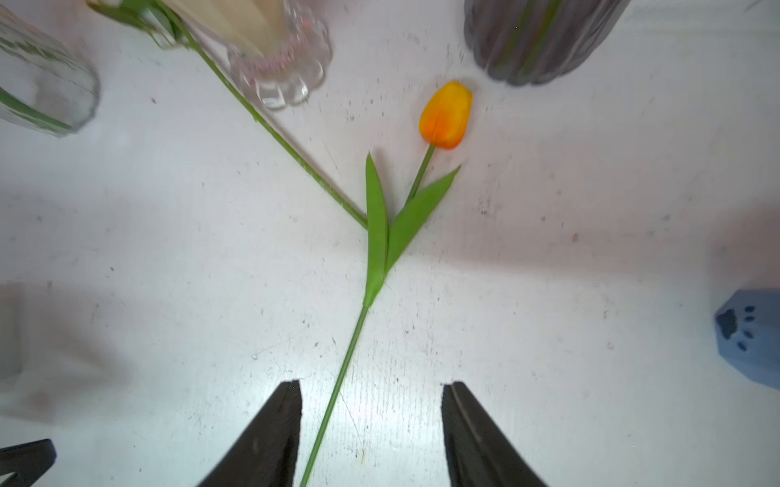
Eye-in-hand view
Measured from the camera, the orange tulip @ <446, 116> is 20.0 centimetres away.
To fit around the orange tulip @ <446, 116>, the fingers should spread 3.3 centimetres.
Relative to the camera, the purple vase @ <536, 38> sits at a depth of 17.9 centimetres.
